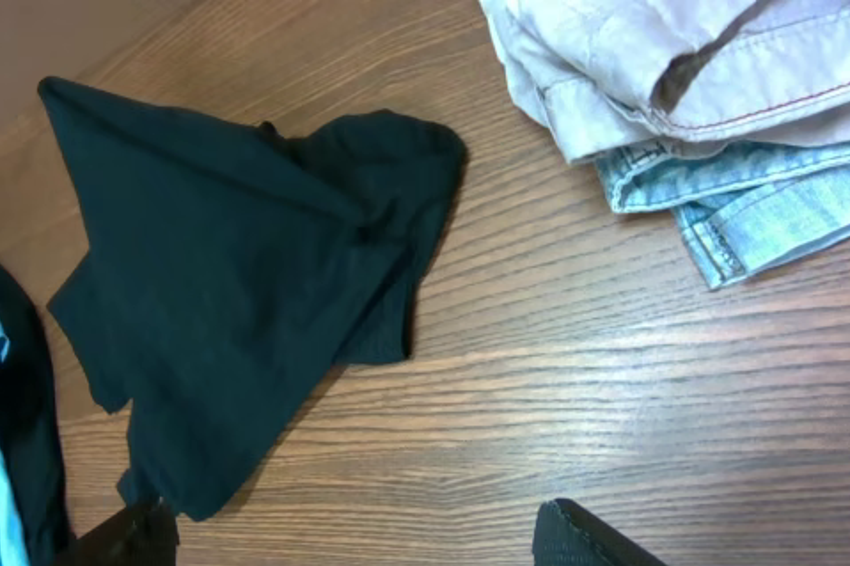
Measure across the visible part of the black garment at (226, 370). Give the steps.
Real size ≈ 28.1 cm
Edge pixels: (212, 513), (251, 128)
Apparent size = sqrt((251 - 212)^2 + (513 - 128)^2) = 387 px
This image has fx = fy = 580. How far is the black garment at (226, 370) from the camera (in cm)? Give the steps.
Depth = focal length * real size / apparent size = 580 * 28.1 / 387 = 42.1 cm
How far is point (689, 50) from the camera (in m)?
0.227
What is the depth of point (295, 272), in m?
0.416
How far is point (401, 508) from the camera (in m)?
0.368
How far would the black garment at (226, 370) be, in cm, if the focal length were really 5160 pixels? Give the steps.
Depth = focal length * real size / apparent size = 5160 * 28.1 / 387 = 374.7 cm
